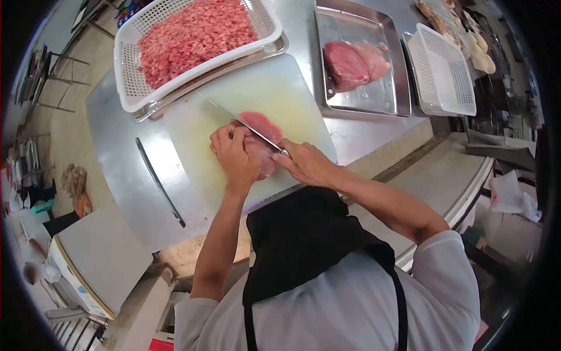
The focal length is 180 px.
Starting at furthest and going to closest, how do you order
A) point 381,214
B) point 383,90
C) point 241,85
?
point 383,90 > point 241,85 > point 381,214

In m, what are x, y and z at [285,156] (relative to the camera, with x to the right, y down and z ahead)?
(0.022, -0.027, 0.362)

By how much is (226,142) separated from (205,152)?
15.0cm

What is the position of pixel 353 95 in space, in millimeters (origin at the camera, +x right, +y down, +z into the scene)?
(238, -225, 470)

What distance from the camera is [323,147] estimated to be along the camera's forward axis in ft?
1.492

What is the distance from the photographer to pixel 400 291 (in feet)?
0.425

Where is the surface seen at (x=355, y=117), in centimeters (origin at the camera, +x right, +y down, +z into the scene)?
(24.3, -15.7, 48.4)

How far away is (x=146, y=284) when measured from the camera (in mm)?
1015

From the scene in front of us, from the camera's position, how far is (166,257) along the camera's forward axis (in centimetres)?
142.6

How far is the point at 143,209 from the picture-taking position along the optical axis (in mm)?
469

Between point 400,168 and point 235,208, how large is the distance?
146.8cm

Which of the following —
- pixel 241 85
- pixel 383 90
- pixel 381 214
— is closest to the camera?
pixel 381 214

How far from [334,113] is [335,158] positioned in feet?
0.432

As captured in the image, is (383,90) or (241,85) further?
(383,90)

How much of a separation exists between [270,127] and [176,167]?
0.290m

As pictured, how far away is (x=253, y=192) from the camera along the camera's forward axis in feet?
1.609

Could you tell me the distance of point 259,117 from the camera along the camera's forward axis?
426 mm

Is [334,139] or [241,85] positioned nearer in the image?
[241,85]

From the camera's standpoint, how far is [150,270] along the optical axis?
44.89 inches

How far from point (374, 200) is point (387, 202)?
2.5 centimetres

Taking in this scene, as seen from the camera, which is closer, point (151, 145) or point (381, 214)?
point (381, 214)

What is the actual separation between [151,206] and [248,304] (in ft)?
1.525

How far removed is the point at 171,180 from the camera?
18.75 inches
